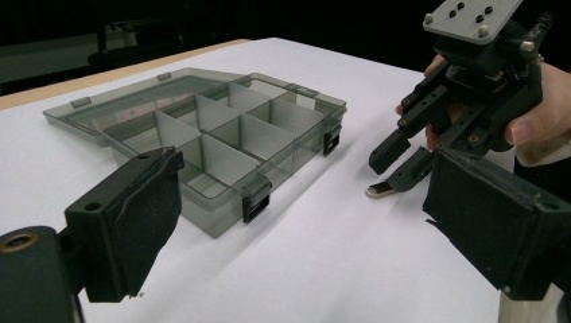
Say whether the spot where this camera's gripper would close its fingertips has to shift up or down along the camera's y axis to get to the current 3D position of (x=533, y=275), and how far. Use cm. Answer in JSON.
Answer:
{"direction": "down", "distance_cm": 2.2}

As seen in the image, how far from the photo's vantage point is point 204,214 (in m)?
0.201

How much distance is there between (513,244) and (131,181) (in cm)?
9.2

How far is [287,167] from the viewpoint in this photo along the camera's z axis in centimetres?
25.4

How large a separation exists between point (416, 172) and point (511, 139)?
68mm

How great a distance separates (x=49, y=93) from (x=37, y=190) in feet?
0.774

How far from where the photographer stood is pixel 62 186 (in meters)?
0.240

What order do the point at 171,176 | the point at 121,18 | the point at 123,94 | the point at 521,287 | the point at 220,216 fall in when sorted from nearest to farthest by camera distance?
the point at 521,287
the point at 171,176
the point at 220,216
the point at 123,94
the point at 121,18

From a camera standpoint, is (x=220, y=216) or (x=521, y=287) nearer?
(x=521, y=287)

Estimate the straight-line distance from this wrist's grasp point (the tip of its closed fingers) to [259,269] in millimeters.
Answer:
109

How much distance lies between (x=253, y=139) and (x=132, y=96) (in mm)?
199

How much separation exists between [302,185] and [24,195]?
0.223m

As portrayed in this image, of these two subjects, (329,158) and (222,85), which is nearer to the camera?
(329,158)

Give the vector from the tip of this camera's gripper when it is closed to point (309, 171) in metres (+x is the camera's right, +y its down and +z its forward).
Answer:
(0.012, 0.007, 0.169)

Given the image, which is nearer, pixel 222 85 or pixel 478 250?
pixel 478 250

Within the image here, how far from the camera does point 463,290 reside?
0.189 meters

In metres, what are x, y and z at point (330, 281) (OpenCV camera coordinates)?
(0.029, 0.077, 0.188)

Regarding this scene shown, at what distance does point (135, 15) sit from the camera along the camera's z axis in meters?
1.061

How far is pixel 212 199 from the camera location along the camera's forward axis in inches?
7.23

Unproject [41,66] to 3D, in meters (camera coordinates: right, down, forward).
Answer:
(-1.179, -0.459, 1.398)

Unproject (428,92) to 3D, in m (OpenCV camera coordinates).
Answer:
(0.127, -0.062, 0.258)

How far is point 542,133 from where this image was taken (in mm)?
216

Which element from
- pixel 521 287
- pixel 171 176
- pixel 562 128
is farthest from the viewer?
pixel 562 128

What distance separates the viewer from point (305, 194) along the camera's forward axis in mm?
254

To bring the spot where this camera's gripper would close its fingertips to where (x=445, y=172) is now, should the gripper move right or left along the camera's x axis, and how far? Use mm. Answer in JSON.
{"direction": "right", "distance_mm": 36}

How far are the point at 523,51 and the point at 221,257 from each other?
0.236 m

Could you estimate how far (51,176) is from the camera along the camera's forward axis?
0.812ft
